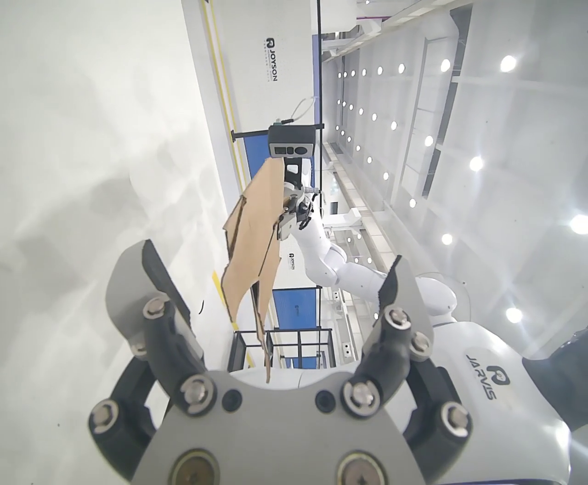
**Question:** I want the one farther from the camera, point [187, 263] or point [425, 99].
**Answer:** point [425, 99]

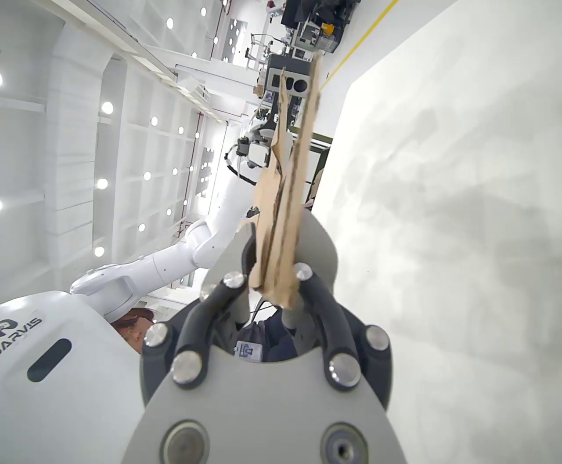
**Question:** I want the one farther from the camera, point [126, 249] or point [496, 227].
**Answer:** point [126, 249]

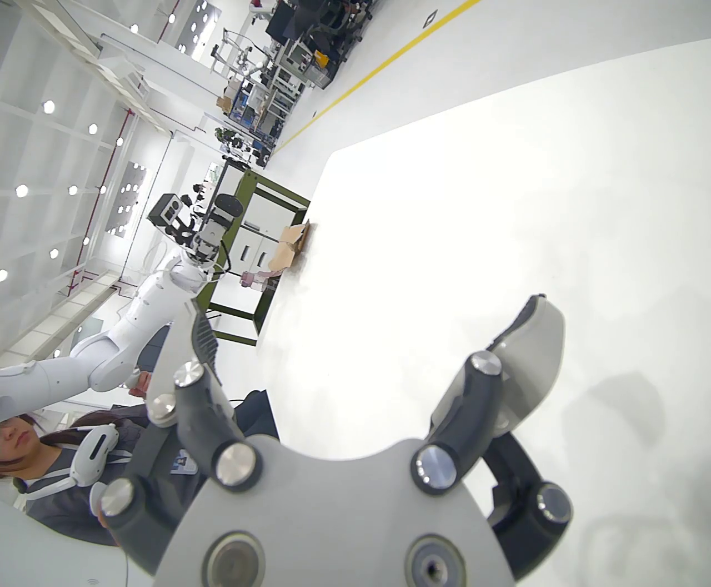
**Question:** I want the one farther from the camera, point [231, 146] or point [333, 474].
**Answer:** point [231, 146]

